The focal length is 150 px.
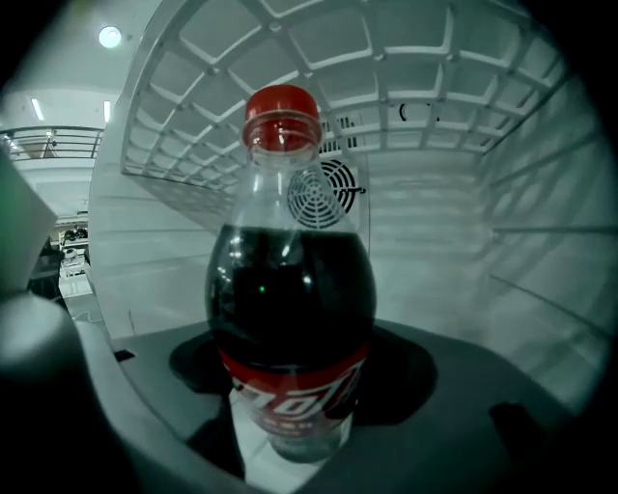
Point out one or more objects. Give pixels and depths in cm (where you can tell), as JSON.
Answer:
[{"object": "open fridge", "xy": [454, 223]}, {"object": "cola bottle", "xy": [291, 319], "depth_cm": 6.4}]

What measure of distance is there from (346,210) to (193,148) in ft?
0.532

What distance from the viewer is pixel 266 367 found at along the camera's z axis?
0.064 meters

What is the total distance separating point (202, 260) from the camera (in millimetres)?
206

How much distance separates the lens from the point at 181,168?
0.424 ft

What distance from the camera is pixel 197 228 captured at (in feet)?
0.646

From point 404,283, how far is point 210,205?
28.9 cm

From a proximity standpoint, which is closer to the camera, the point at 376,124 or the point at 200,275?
the point at 376,124

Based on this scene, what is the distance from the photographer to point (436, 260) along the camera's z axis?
0.115 m

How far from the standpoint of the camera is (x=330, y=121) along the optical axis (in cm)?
8.4

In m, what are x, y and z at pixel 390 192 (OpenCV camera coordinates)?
(0.091, -0.056, 0.133)

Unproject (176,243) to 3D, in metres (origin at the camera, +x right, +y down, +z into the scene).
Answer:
(-0.180, -0.004, 0.169)

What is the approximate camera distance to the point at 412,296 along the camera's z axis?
12.8 cm

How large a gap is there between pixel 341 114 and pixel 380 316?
0.246 metres

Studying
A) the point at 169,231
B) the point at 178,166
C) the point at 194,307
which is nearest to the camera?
the point at 178,166

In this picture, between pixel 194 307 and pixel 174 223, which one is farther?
pixel 194 307

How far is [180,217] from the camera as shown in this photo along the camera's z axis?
171 mm

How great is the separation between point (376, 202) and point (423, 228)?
5.5 cm
